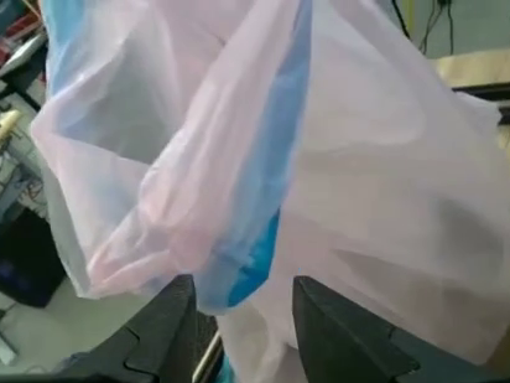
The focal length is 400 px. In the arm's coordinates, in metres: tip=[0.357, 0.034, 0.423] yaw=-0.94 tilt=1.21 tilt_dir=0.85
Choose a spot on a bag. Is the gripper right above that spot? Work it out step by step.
Bag: pixel (378, 208)
Spot straight below the gripper: below the image
Gap right in the image ≈ 0.042 m
Gap up in the image ≈ 0.082 m
Image right, in the arm's axes = (cos(yaw), sin(yaw)) = (cos(-0.94), sin(-0.94)) = (0.590, -0.808)
Image up, in the arm's axes = (-sin(yaw), cos(yaw)) = (0.808, 0.590)
Move = gap right × image right + gap up × image up = 0.042 × (0.590, -0.808) + 0.082 × (0.808, 0.590) = (0.091, 0.014) m
Target = tip + move = (0.357, 0.034) + (0.091, 0.014) = (0.448, 0.048) m
Distance to move = √(0.091² + 0.014²) = 0.092 m
Lined up (within 0.02 m)? 0.092 ≥ 0.02, so no
